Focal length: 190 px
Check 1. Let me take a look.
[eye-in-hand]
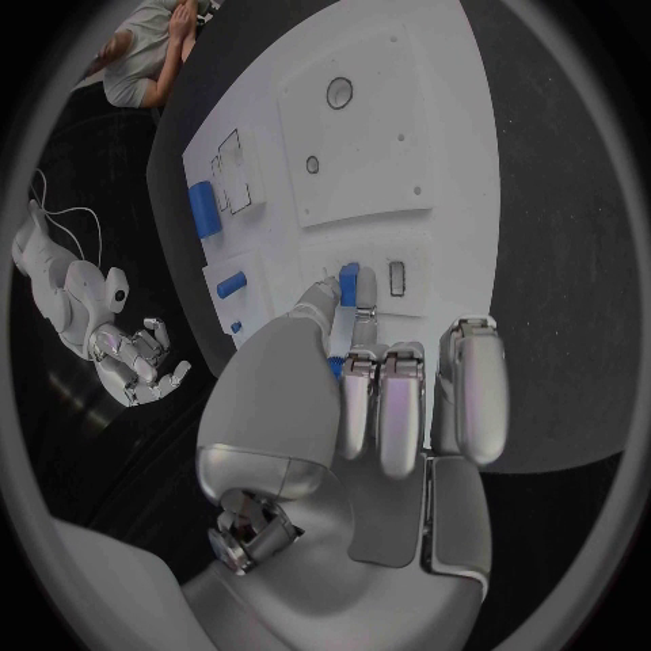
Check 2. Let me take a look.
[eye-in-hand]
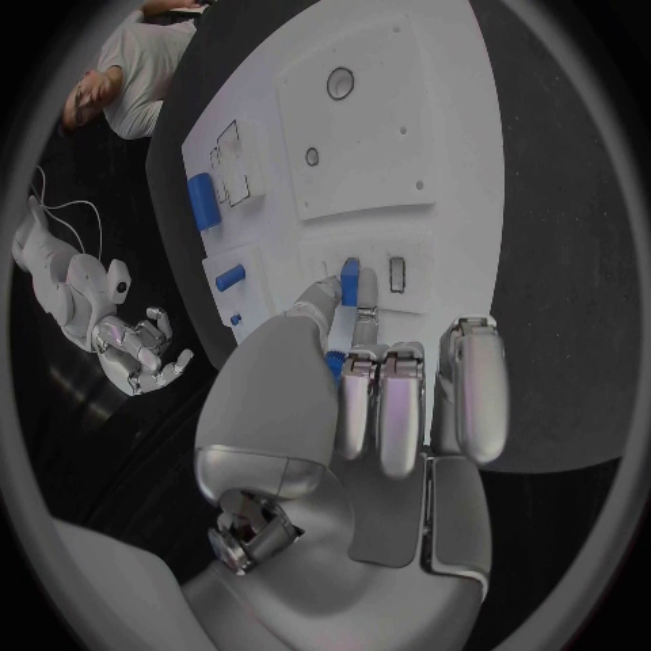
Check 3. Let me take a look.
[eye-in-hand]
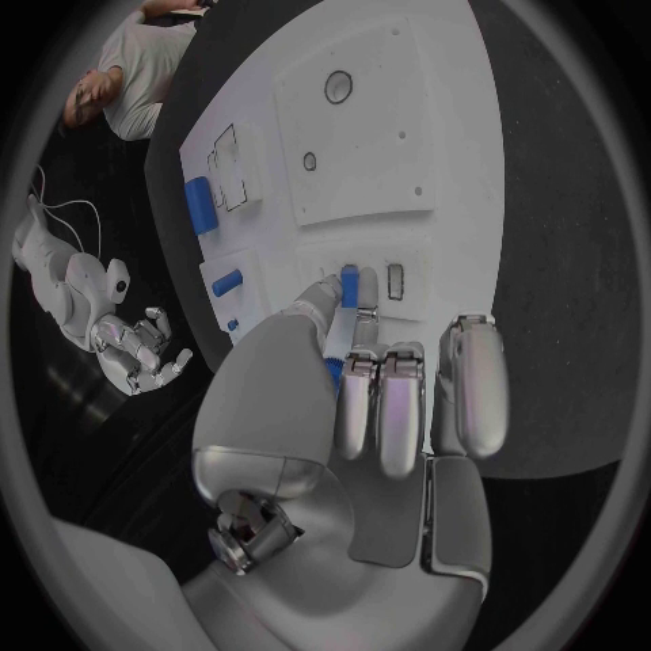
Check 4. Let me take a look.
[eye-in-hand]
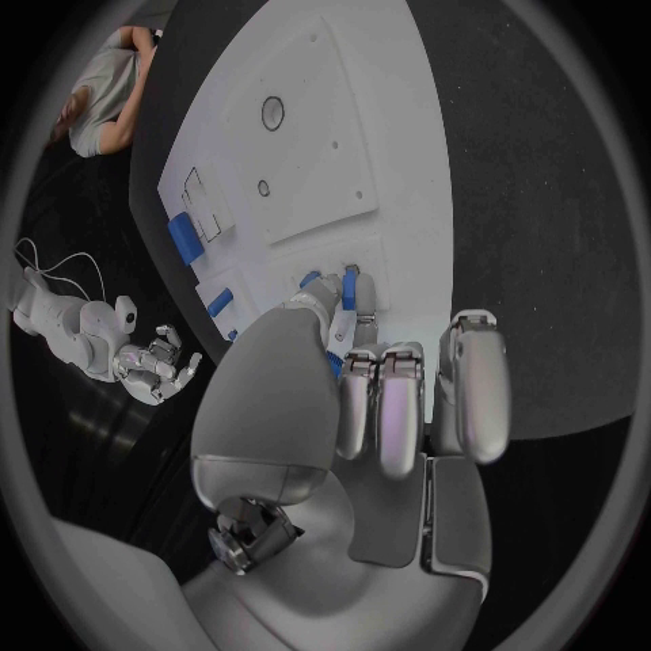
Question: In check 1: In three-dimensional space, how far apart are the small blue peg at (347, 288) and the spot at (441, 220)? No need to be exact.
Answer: The direct distance between the small blue peg at (347, 288) and the spot at (441, 220) works out to 8cm.

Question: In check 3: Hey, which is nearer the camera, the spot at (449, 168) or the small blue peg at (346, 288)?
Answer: For the spot at (449, 168) versus the small blue peg at (346, 288), closer to the camera is the spot at (449, 168).

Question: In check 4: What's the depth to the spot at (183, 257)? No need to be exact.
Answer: The z-distance from the camera to the spot at (183, 257) is 21cm.

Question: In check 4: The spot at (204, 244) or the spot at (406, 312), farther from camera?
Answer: Of the spot at (204, 244) and the spot at (406, 312), the more distant from the viewpoint is the spot at (204, 244).

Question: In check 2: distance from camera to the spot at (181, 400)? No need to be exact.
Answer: From where the picture was taken, the spot at (181, 400) is about 105cm away.

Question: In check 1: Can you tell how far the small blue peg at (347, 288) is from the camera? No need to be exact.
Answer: The small blue peg at (347, 288) appears at a camera distance of 14cm.

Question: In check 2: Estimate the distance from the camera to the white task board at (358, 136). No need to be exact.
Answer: The depth of the white task board at (358, 136) is 10cm.

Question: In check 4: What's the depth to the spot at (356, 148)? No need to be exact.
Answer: The spot at (356, 148) lies at roughly 9cm from the camera.

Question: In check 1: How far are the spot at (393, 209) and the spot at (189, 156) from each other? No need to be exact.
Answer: The spot at (393, 209) and the spot at (189, 156) sit about 31cm from each other.

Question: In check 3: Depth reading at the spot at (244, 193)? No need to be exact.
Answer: From the lens, the spot at (244, 193) is about 15cm away.

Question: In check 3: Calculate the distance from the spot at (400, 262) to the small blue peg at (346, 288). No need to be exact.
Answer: A straight line from the spot at (400, 262) to the small blue peg at (346, 288) would be 4cm long.

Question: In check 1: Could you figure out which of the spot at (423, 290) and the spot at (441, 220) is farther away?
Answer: Comparing the spot at (441, 220) and the spot at (423, 290), the more distant object is the spot at (423, 290).

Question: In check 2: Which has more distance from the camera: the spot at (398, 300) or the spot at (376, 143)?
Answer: For the spot at (376, 143) versus the spot at (398, 300), the deeper object is the spot at (398, 300).

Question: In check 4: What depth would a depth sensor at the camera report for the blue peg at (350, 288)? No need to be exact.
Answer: Relative to the camera, the blue peg at (350, 288) sits at a depth of 14cm.

